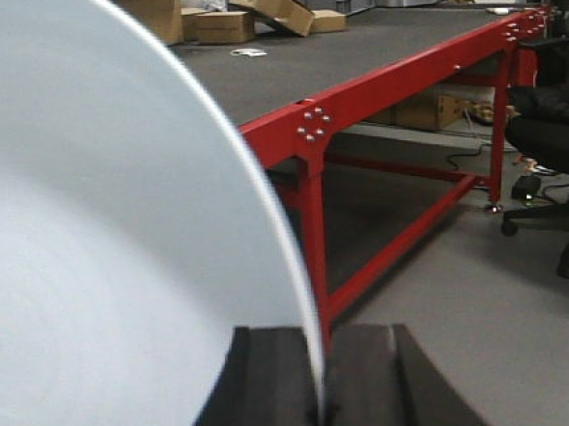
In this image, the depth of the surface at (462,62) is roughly 200.5 centimeters.
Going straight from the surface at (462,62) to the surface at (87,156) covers 199.9 centimeters.
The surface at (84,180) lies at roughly 15.3 centimeters from the camera.
